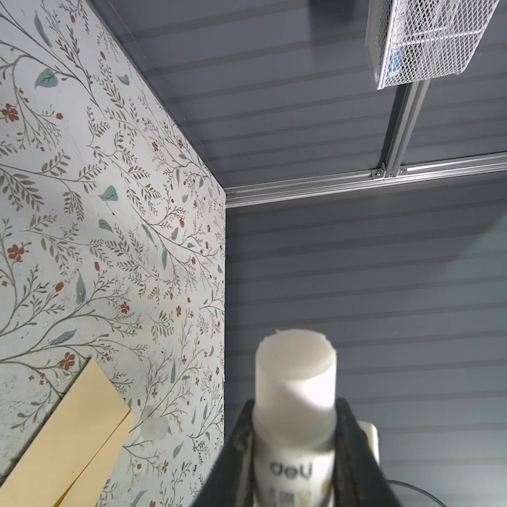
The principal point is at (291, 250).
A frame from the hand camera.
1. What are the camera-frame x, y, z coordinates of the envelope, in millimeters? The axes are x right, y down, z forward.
-209, 183, 258
